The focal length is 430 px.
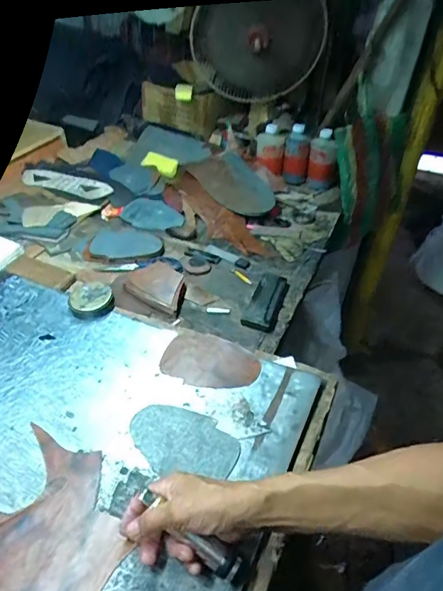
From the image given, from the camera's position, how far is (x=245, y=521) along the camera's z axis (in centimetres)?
41.9

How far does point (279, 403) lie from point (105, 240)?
0.59 metres

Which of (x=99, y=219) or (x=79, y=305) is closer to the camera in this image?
(x=79, y=305)

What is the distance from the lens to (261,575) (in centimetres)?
45.2

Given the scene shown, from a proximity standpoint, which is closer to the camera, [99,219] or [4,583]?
[4,583]

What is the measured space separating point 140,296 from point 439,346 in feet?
4.50

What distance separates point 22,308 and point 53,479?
1.159 feet

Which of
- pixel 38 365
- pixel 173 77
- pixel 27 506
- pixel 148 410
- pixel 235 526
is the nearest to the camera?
pixel 235 526

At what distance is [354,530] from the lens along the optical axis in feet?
1.30

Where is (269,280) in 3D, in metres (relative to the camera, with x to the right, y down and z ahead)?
(0.095, -0.031, 0.851)

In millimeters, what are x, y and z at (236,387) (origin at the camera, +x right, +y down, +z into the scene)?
(21, 133, 623)

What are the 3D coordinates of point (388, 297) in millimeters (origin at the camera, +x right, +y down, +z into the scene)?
(639, 6, 1634)

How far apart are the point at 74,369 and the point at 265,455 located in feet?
1.06

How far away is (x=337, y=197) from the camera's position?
1.16 m

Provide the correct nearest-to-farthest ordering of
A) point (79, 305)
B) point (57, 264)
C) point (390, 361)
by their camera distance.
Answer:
point (79, 305), point (57, 264), point (390, 361)

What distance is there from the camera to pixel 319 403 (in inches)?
23.93

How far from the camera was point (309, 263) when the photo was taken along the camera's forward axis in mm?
930

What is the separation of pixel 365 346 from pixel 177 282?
1.24m

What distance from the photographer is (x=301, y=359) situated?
141.5 cm

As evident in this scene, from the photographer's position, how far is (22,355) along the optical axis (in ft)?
2.27

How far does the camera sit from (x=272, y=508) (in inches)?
16.38

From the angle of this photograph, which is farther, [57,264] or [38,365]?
[57,264]

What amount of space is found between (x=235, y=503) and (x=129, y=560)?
5.80 inches
